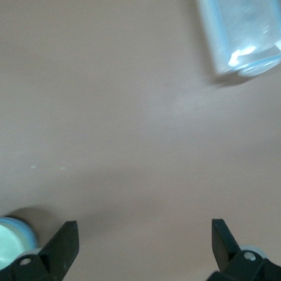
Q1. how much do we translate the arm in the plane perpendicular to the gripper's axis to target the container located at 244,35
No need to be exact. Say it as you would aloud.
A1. Right by one hundred seventy-seven millimetres / up by two hundred thirty-three millimetres.

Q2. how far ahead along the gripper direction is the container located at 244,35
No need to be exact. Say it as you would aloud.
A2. Three hundred two millimetres.

